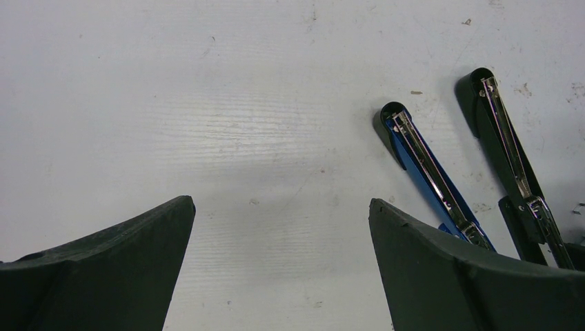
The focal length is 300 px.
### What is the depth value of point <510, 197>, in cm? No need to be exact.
30

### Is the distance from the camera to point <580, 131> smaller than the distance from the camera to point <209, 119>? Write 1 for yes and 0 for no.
0

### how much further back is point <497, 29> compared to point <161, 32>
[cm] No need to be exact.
4

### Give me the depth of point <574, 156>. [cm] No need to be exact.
33

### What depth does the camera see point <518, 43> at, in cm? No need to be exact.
31

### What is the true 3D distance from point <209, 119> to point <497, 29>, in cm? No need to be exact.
31

